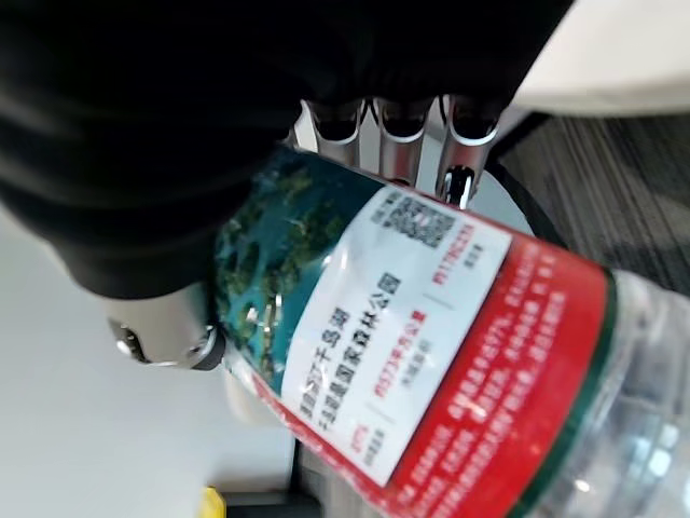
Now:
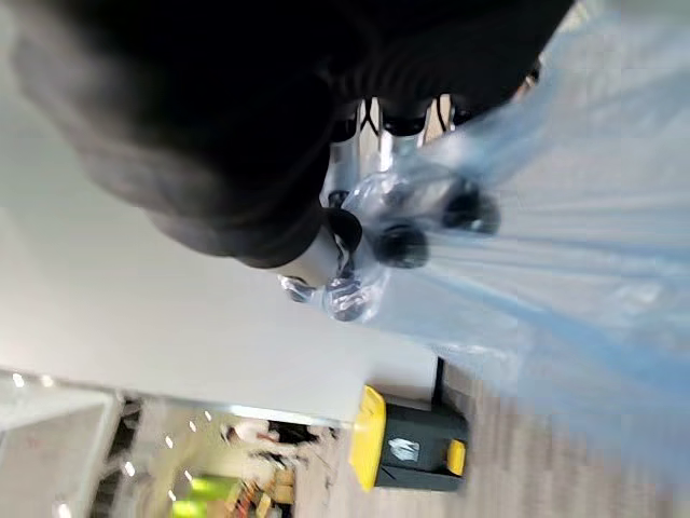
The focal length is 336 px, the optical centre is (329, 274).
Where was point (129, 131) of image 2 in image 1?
on the gripper
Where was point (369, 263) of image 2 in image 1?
moved
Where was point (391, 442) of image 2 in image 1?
out of view
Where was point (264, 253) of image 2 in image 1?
on the gripper
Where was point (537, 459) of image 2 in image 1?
out of view
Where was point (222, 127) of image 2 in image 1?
on the gripper
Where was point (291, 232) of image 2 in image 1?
on the gripper
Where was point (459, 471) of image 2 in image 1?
out of view
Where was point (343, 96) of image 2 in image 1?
on the gripper
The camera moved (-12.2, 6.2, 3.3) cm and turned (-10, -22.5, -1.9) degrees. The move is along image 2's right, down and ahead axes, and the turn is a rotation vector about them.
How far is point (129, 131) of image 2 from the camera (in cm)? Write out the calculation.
In image 1: it moves with the camera, so can't triangulate
Depth ≈ 5.6 cm
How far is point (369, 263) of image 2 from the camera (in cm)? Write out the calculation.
In image 1: it moved, so can't triangulate
Depth ≈ 12.4 cm
